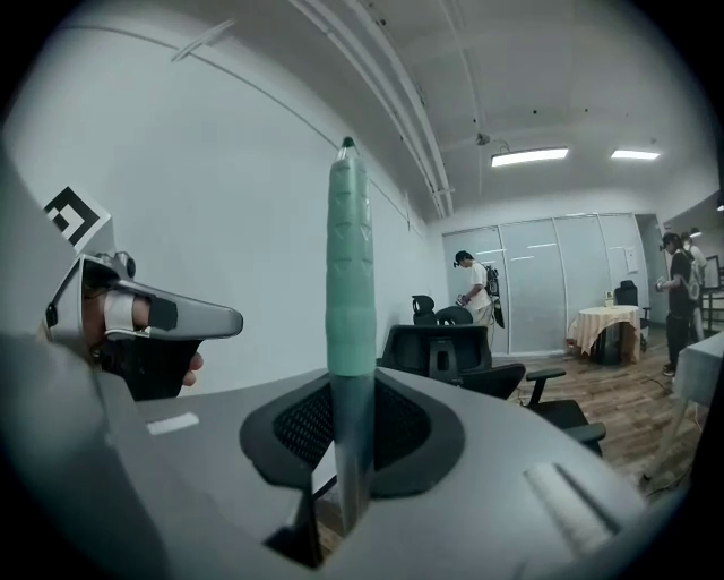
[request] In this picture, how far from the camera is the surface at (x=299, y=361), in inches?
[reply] 25.4 inches.
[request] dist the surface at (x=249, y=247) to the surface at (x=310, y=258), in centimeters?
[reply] 27.8 centimeters.
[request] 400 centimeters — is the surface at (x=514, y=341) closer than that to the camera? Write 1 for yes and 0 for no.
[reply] 1
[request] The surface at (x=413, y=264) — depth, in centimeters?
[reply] 205.9 centimeters.
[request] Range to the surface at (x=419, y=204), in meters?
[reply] 2.773 meters.
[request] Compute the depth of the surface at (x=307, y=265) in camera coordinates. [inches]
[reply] 28.8 inches.
